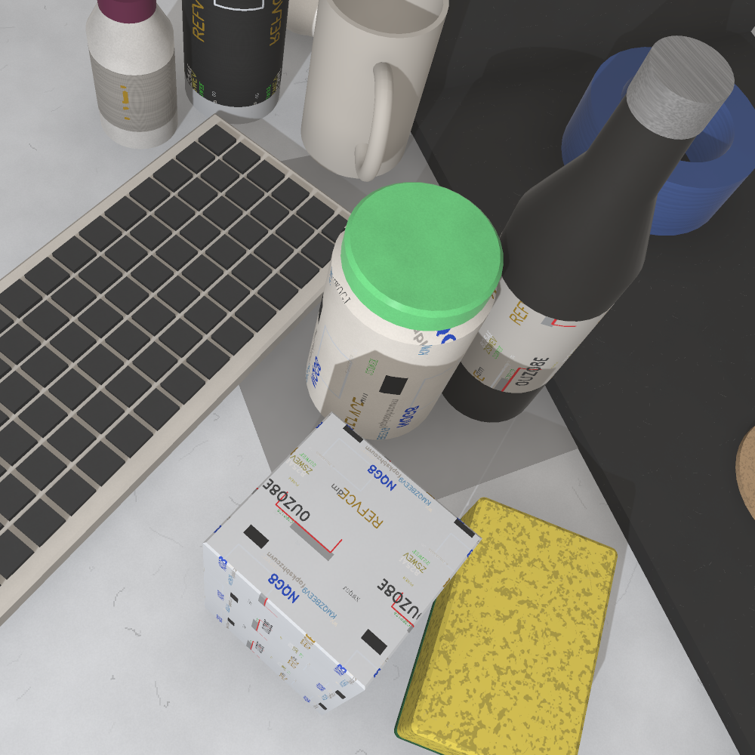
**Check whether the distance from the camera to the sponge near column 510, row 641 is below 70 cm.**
Yes.

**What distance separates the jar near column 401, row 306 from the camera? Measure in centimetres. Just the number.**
32.7

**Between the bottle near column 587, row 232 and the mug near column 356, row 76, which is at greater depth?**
mug

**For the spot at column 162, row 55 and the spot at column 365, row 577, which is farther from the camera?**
spot at column 162, row 55

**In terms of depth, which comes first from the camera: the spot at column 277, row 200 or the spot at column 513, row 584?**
spot at column 513, row 584

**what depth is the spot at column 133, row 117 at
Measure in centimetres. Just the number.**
47.7

